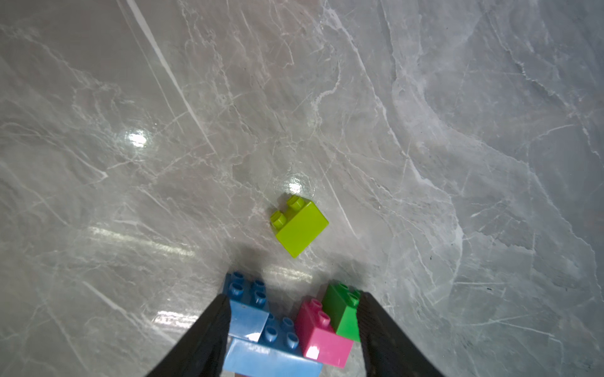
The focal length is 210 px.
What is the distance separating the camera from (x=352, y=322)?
14.7 cm

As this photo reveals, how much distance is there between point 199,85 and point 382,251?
19.0 centimetres

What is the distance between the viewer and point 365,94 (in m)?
0.176

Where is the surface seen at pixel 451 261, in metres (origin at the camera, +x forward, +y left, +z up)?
(0.201, -0.149, -0.068)

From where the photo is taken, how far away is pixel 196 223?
151mm

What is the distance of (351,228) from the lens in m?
0.177

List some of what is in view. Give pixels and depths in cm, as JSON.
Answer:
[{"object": "lime brick", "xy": [299, 227], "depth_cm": 13.5}, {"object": "dark blue brick", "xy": [248, 293], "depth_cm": 14.3}, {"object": "green brick", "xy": [343, 310], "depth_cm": 14.7}]

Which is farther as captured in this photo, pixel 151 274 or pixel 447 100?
pixel 447 100

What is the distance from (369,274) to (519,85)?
9.25 inches

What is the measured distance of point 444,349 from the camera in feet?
0.667

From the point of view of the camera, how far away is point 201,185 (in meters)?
0.151

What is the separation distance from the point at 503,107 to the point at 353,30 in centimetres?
17.1

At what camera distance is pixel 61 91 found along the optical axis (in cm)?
13.1

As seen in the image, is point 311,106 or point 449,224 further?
point 449,224

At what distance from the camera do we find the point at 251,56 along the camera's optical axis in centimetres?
15.5

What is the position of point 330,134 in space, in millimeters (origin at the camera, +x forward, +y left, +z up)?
(171, -29, 38)

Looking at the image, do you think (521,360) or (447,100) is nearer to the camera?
(447,100)

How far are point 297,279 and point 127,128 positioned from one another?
15.7cm
